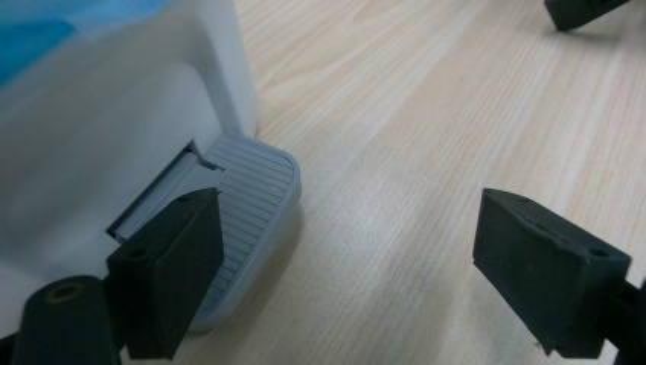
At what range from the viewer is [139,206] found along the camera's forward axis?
94mm

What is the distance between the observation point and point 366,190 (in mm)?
143

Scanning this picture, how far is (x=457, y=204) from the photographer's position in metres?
0.137

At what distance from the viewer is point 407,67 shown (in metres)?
0.191

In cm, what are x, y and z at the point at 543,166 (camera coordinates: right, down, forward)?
(9.8, -0.7, 14.6)

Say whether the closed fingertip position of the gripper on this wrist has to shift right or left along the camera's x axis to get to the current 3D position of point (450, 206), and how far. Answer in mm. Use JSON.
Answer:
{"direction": "right", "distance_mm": 43}

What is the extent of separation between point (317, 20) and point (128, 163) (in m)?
0.174

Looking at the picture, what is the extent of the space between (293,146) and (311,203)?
0.110 ft

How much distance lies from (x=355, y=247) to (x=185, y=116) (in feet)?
0.255

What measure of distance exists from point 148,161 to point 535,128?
0.169 metres

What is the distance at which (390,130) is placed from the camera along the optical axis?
0.535 ft

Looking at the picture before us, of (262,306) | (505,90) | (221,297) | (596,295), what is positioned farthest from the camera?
(505,90)

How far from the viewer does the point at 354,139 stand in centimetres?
16.1

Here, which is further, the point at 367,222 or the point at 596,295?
the point at 367,222

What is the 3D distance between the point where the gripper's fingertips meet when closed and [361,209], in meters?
0.026

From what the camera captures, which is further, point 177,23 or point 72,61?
point 177,23

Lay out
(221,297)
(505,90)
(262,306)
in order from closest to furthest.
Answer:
1. (221,297)
2. (262,306)
3. (505,90)

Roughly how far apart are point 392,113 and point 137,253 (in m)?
0.137

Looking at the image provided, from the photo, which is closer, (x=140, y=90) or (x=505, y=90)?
(x=140, y=90)

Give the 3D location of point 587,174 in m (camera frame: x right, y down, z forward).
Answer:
(0.115, -0.004, 0.143)

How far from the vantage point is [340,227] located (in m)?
0.134

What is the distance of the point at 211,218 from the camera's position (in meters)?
0.086

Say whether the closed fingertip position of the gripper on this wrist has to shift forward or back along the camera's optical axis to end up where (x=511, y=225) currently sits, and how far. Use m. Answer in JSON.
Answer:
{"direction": "back", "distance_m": 0.036}

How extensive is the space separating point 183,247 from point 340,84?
0.453 feet

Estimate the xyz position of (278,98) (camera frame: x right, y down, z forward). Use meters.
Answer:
(-0.025, -0.046, 0.181)

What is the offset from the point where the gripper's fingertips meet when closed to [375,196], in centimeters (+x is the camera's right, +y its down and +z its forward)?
(1.3, -0.1, 2.7)

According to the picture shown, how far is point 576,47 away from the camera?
0.195 meters
